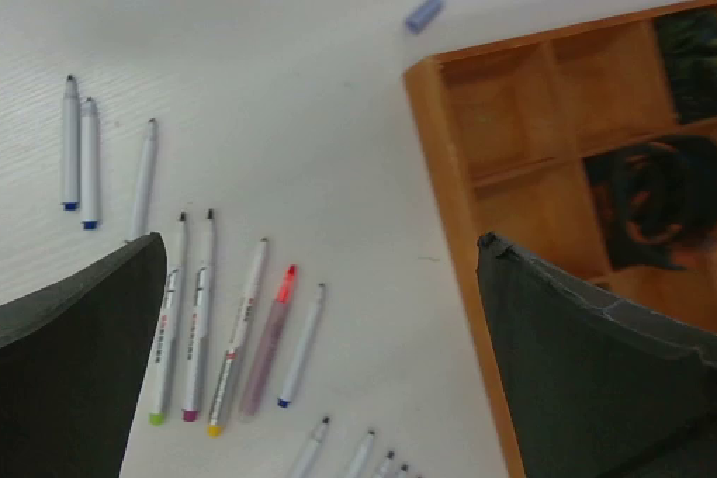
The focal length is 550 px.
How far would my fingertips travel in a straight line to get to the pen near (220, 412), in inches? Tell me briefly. About 9.8 inches.
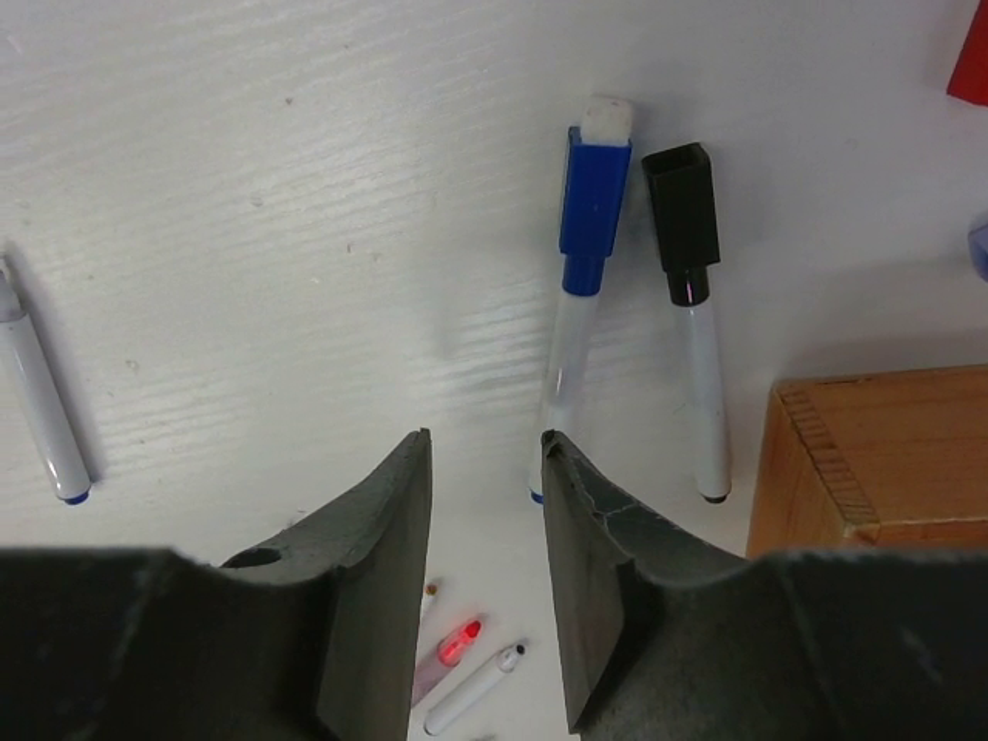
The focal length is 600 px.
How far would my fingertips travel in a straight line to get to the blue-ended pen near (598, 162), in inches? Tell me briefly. About 2.7 inches.
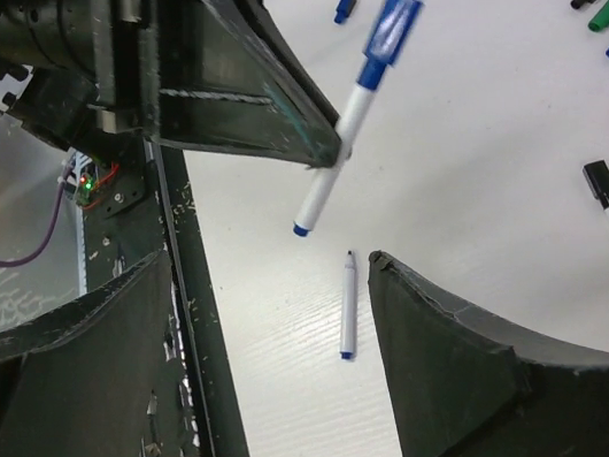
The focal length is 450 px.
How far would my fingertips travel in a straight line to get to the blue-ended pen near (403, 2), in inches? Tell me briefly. About 3.9 inches.
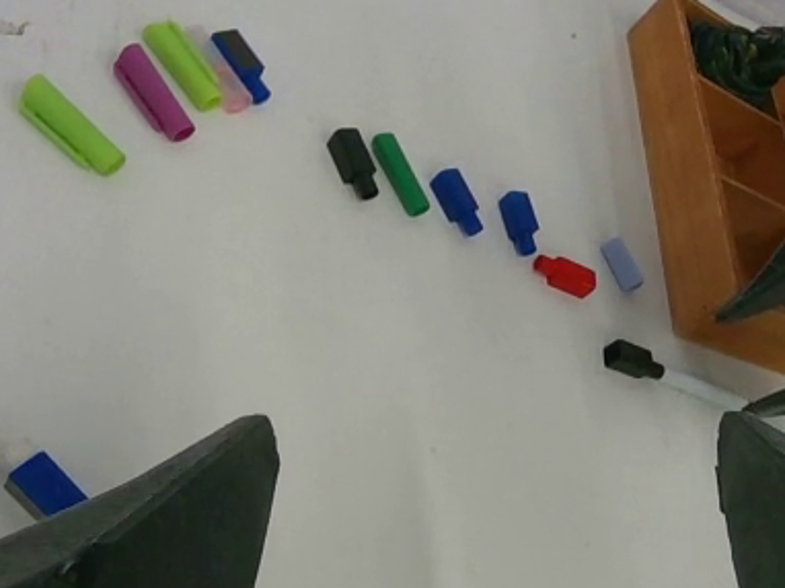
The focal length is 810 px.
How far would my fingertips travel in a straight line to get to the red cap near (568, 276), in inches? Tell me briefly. About 10.6 inches.
